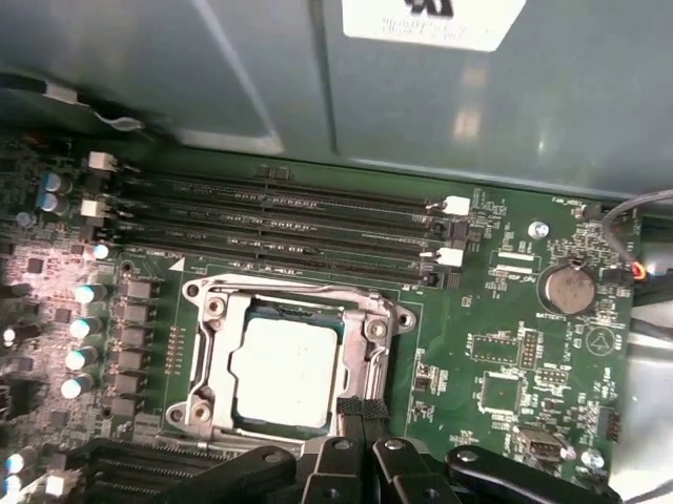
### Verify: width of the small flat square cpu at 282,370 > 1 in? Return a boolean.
True

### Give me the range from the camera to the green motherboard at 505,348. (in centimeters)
Its depth is about 18.2 cm.

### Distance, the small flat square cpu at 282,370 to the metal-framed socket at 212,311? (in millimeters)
Roughly 40 mm in a straight line.

